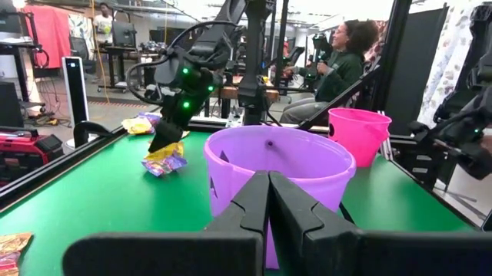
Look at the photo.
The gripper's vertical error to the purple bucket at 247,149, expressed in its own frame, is 8.7cm down.
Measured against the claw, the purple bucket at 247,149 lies left.
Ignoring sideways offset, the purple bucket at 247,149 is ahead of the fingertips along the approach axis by 25.3cm.
